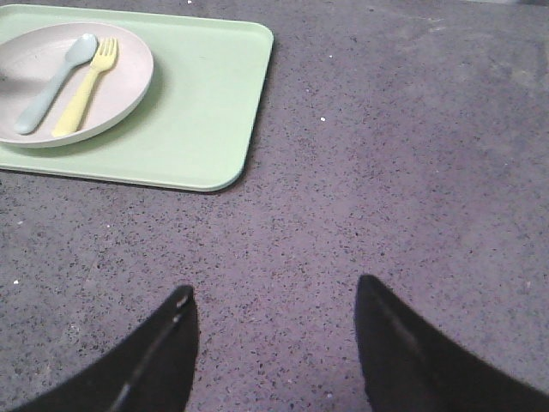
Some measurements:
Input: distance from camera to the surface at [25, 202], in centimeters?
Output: 38.6
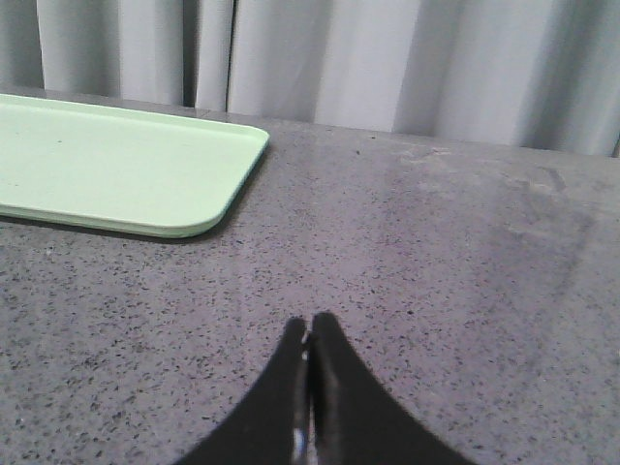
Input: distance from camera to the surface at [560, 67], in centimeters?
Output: 61.0
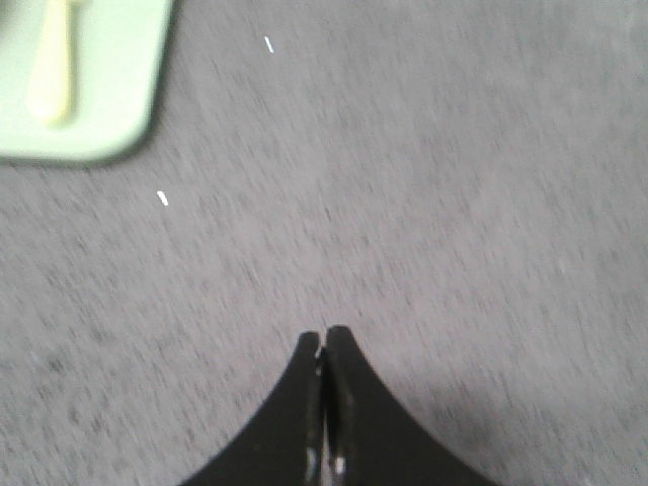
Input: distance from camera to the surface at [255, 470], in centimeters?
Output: 6.4
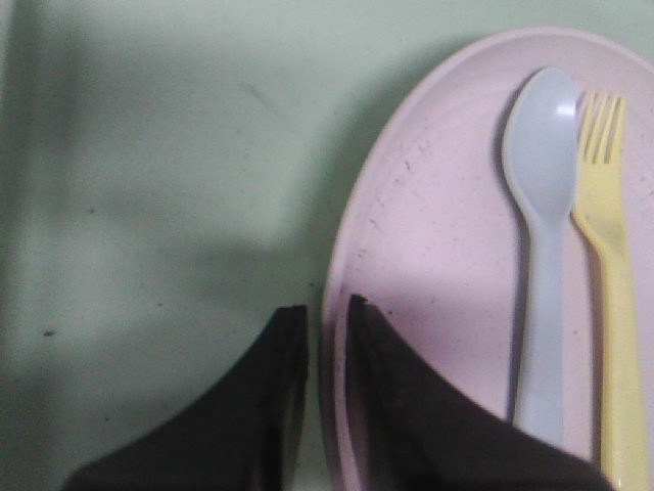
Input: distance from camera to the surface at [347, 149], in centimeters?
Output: 15.3
